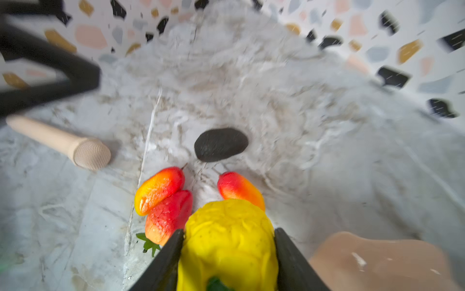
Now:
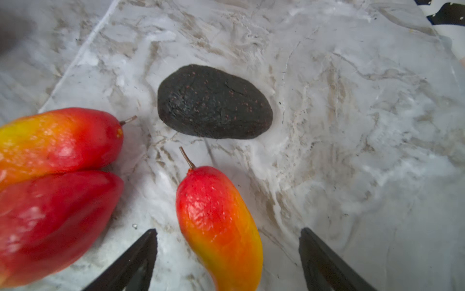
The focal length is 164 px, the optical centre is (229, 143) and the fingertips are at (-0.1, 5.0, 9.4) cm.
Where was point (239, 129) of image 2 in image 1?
[234, 150]
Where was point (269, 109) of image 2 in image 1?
[244, 136]
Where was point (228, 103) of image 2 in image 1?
[225, 141]
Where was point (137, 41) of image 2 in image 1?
[170, 128]
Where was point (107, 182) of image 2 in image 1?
[187, 193]
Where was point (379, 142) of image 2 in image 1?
[310, 127]
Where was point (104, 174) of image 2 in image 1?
[184, 191]
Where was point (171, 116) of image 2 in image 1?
[204, 156]
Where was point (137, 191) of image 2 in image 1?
[197, 198]
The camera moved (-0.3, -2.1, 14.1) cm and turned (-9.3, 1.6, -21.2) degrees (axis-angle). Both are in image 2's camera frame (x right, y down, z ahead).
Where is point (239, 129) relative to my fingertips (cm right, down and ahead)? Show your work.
Same point in image 1: (234, 150)
Lens distortion: small
Corrected for the turn = (234, 150) rotated by (9.3, -1.6, 21.2) degrees = (232, 124)
Disparity in x = 232 - 239 = -7 px, too small to triangulate
Depth: about 12.2 cm
Right of the camera = (x - centre x) * depth / focal length = (239 - 229) * 12.2 / 164 = 0.7 cm
Down from the camera = (y - centre y) * depth / focal length = (129 - 143) * 12.2 / 164 = -1.0 cm
Offset = (right, down, depth) - fingertips = (0.7, -1.0, 12.2) - (-0.1, 5.0, 9.4) = (0.8, -6.0, 2.8) cm
Between the fingers? no
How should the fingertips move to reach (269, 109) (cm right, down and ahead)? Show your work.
Same point in image 1: (244, 136)
Lens distortion: small, but non-square pixels can throw off triangulation
Depth: about 12.7 cm
Right of the camera: about 3.1 cm
Down from the camera: about -2.4 cm
Offset = (right, down, depth) - fingertips = (3.1, -2.4, 12.7) - (-0.1, 5.0, 9.4) = (3.2, -7.4, 3.3) cm
Between the fingers? no
